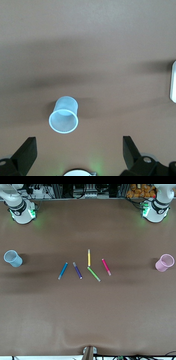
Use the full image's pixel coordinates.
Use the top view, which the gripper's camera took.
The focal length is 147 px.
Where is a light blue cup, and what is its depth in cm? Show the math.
Pixel: (64, 115)
Endpoints: (63, 96), (63, 133)
Size in the image = 133 - 96 = 37 px
Actual size ≈ 12.9 cm
Depth = focal length × actual size / size in the image = 147 × 12.9 / 37 = 51.3 cm
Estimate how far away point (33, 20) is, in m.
0.429
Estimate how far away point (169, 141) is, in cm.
64.3
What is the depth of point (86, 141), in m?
0.614
